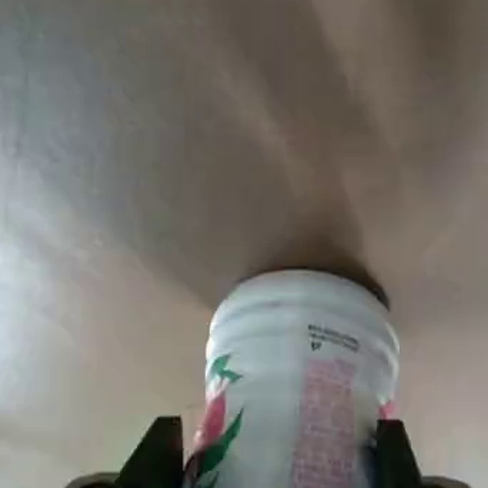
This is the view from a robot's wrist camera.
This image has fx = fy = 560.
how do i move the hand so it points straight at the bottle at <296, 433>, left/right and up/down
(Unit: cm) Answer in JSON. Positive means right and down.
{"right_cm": 0.5, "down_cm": -1.2}
